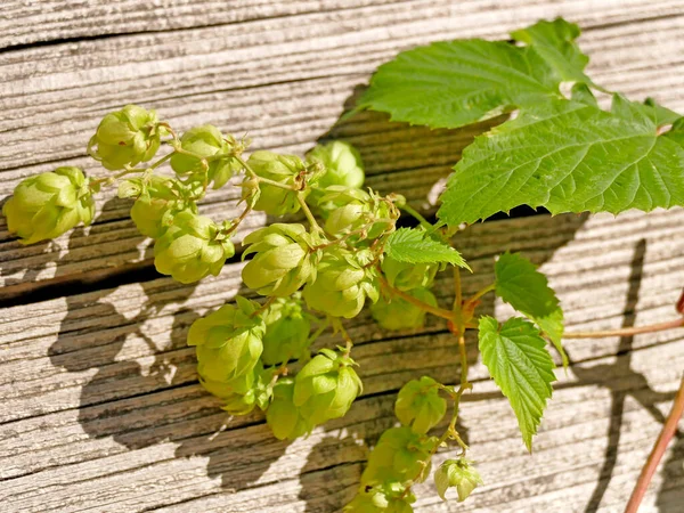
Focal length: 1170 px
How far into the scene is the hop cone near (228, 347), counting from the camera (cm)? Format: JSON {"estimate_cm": 32.7}
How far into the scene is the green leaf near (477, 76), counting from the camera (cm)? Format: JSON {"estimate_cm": 38.7}
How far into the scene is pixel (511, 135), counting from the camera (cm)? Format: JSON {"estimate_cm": 36.2}
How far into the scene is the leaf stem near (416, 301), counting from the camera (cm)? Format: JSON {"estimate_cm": 35.4}
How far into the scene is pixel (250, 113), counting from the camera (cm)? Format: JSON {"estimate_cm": 38.3}
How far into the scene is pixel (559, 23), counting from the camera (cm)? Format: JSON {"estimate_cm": 40.1}
